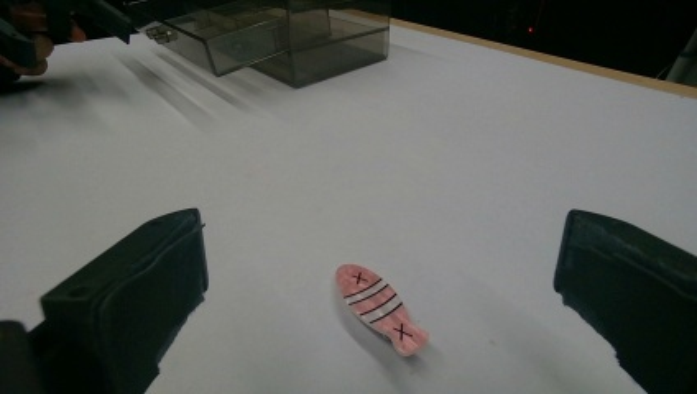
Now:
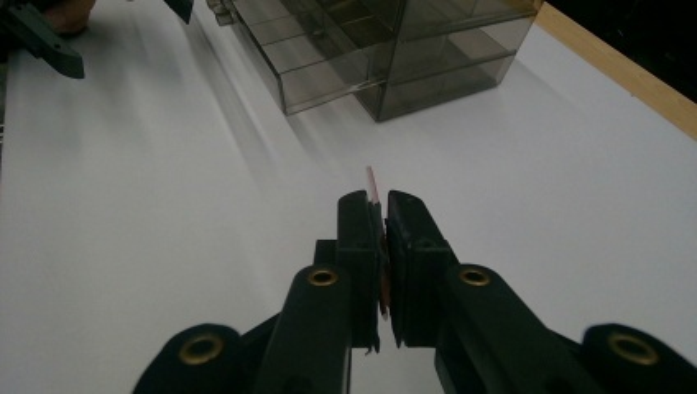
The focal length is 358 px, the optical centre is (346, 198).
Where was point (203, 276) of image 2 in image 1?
[165, 182]
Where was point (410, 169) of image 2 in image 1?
[327, 106]
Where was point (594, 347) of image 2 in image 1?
on the gripper
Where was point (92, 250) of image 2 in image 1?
[66, 185]
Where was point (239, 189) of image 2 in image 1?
[189, 136]
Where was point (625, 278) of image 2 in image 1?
[507, 128]
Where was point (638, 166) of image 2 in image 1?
[503, 78]
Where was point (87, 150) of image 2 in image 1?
[56, 138]
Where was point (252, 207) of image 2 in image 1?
[201, 143]
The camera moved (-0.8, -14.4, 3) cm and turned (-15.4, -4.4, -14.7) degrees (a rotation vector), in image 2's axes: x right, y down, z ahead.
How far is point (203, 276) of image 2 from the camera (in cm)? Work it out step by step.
Match in image 1: (165, 182)
Lens distortion: small
Without the rotation = (165, 182) rotated by (15.4, 4.4, 14.7) degrees = (210, 41)
Disparity in y = 41 - 276 = -235 px
Pixels from centre = 41 - 198 = -157 px
Depth = (focal length * move down - pixels from centre * move ahead) / disparity = (358 * (-14.4) - (-157) * 3) / (-235) = (-5155.2 - (-471)) / (-235) = -4684.2 / (-235) = 19.9 cm
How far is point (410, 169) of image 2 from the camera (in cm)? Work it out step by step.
Match in image 1: (327, 106)
Lens distortion: small
Without the rotation = (327, 106) rotated by (15.4, 4.4, 14.7) degrees = (394, -5)
Disparity in y = -5 - 169 = -174 px
Pixels from centre = -5 - 198 = -203 px
Depth = (focal length * move down - pixels from centre * move ahead) / disparity = (358 * (-14.4) - (-203) * 3) / (-174) = (-5155.2 - (-609)) / (-174) = -4546.2 / (-174) = 26.1 cm
